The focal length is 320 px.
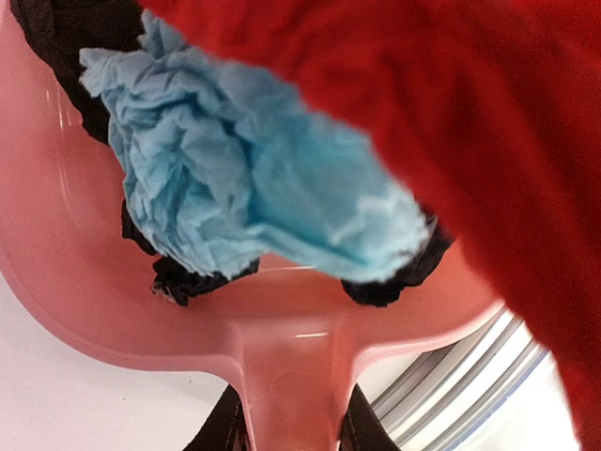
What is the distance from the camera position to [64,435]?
0.419ft

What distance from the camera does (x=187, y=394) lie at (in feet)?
0.403

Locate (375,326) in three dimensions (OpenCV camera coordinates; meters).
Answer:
(0.020, 0.026, 0.073)

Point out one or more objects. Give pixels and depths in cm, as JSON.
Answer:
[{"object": "dustpan", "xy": [282, 348], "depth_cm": 7.0}]

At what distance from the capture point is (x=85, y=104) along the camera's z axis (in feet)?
0.222

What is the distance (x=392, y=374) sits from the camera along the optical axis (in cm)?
13.3

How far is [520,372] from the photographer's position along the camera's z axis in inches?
5.26

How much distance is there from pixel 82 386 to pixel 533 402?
0.271 meters

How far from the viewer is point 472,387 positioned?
13.2cm

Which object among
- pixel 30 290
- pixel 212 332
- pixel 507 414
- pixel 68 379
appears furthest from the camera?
pixel 507 414

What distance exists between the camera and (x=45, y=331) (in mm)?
106

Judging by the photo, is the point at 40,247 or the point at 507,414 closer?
the point at 40,247

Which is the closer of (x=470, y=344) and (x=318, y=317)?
(x=318, y=317)

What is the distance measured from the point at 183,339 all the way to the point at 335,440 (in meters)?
0.041

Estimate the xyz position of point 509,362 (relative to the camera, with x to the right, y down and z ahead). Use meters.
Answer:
(0.115, 0.075, 0.131)

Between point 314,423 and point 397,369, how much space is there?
0.281 feet

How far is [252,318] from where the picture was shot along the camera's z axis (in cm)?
7.6

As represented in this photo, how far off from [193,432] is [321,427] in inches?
4.23
